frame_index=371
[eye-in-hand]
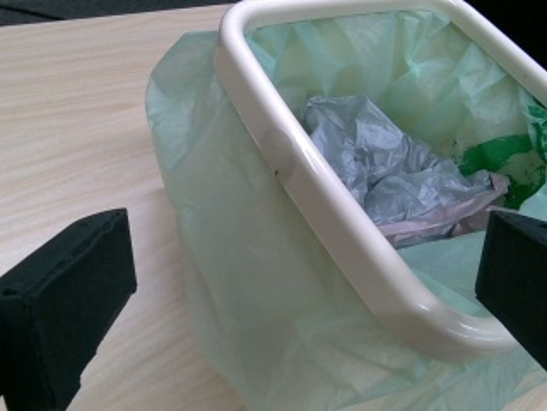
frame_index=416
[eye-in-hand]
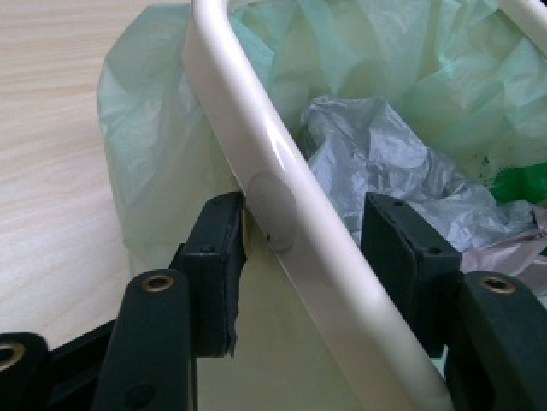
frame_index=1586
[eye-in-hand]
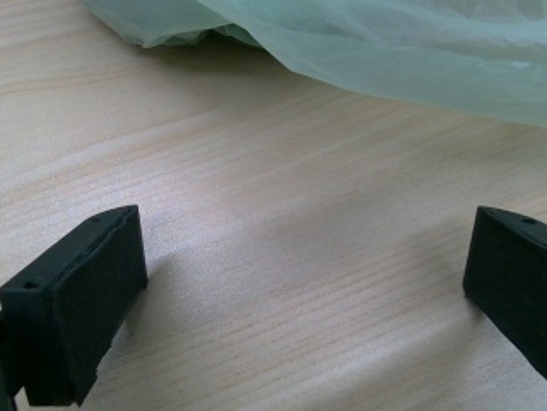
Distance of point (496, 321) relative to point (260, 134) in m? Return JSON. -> {"result_m": 0.085}
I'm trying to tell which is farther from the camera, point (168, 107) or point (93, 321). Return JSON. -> {"result": "point (168, 107)"}
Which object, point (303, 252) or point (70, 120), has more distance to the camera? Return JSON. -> {"result": "point (70, 120)"}
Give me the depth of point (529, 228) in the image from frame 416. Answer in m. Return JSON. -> {"result_m": 0.154}
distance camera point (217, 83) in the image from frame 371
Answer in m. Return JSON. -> {"result_m": 0.156}
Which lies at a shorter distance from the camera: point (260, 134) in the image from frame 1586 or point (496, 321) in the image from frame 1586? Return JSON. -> {"result": "point (496, 321) in the image from frame 1586"}
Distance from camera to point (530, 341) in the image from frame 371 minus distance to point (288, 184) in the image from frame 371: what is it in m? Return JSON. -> {"result_m": -0.051}
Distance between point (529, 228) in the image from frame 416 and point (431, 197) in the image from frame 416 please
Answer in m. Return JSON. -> {"result_m": 0.042}
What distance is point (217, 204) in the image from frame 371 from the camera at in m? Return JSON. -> {"result_m": 0.161}
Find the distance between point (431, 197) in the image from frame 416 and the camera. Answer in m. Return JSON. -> {"result_m": 0.181}
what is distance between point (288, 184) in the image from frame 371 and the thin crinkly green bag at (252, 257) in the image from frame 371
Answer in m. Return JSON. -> {"result_m": 0.040}
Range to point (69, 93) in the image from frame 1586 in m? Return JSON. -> {"result_m": 0.134}
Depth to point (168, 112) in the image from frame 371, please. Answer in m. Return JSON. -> {"result_m": 0.182}
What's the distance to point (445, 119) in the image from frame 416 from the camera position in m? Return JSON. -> {"result_m": 0.185}
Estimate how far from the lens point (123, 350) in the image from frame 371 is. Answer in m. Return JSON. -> {"result_m": 0.206}
